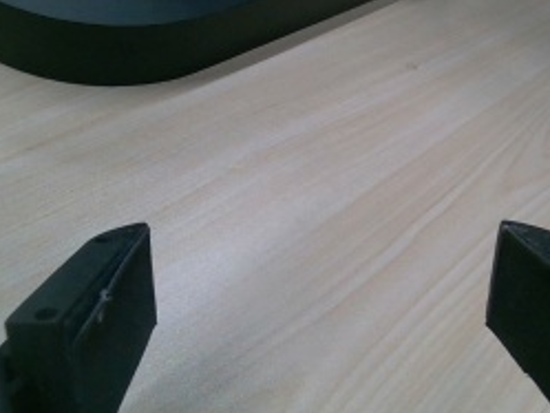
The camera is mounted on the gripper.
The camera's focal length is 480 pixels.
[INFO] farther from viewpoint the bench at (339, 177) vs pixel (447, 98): Pixel (447, 98)
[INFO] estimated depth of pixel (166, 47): 19.3 centimeters
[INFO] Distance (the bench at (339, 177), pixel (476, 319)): 7.6 centimeters
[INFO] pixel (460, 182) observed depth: 21.7 centimeters
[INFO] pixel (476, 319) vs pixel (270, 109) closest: Pixel (476, 319)
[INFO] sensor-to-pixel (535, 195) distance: 22.5 centimeters
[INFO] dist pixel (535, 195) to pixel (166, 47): 17.9 centimeters
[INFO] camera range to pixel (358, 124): 22.2 centimeters
